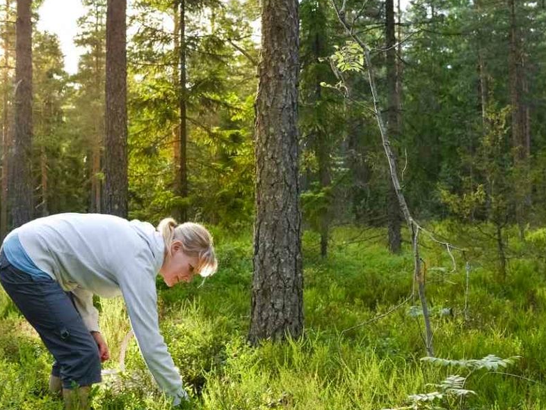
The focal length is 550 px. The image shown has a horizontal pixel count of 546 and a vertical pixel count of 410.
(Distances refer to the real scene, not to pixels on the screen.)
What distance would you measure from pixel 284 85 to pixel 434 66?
75.8 feet

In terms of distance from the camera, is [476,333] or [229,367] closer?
[229,367]

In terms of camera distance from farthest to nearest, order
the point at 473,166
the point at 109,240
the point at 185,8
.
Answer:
the point at 185,8 > the point at 473,166 > the point at 109,240

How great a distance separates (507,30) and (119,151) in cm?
2282

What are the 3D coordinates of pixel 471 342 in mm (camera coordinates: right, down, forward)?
(1684, 1171, 4782)

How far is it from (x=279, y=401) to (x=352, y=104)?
9.54 metres

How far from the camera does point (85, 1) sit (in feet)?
97.8

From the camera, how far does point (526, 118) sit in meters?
29.9

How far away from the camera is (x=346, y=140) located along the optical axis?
17.3 meters

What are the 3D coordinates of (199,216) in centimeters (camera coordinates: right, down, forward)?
(-156, 25, 1176)

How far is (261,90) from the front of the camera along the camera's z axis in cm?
520

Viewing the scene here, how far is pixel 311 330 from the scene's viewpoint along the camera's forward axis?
17.1 ft

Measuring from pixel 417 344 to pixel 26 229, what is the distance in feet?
11.1

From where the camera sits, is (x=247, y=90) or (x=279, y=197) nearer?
(x=279, y=197)

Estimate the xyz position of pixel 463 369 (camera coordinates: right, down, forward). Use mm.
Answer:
(1381, 1196, 4081)

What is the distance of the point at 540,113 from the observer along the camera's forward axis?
33.2 m

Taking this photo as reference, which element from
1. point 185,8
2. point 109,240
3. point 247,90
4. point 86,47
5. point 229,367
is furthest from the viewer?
point 86,47

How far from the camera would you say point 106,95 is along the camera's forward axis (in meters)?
9.71

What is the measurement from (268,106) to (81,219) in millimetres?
2272

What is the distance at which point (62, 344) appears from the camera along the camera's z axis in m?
3.37

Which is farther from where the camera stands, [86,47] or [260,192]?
[86,47]

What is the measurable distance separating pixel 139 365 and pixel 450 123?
30461mm

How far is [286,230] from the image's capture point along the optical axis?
511cm
